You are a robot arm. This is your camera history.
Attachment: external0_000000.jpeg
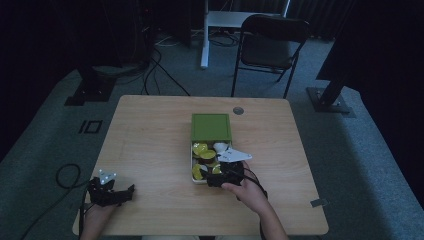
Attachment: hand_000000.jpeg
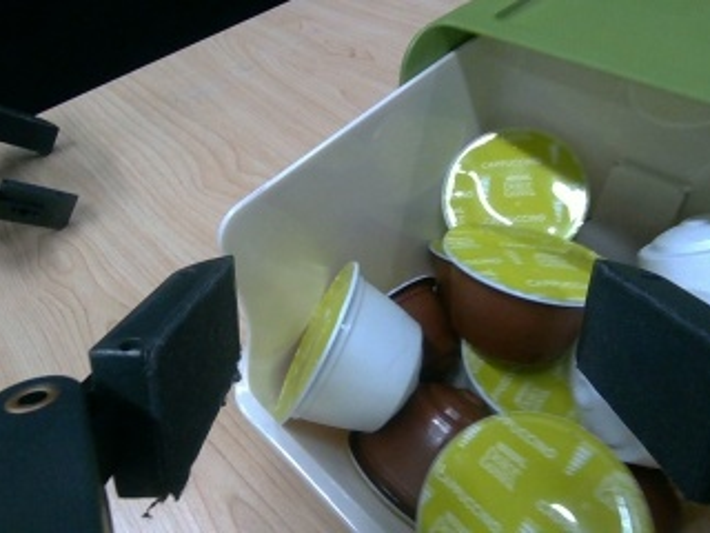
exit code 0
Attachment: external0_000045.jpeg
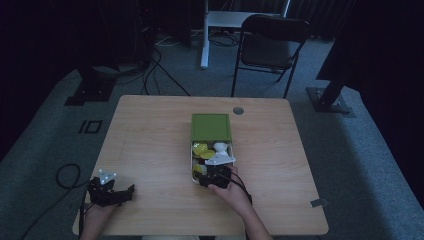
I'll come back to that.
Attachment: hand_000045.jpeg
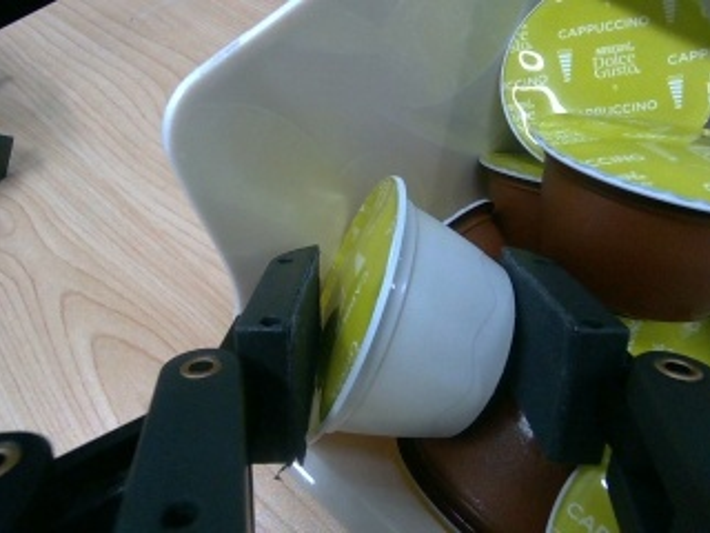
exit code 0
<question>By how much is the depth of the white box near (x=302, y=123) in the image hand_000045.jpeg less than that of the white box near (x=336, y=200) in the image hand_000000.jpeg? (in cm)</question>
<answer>6</answer>
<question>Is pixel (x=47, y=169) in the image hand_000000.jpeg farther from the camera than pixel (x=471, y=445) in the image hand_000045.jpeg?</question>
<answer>yes</answer>
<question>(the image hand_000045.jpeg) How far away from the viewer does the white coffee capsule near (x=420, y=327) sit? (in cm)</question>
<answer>8</answer>
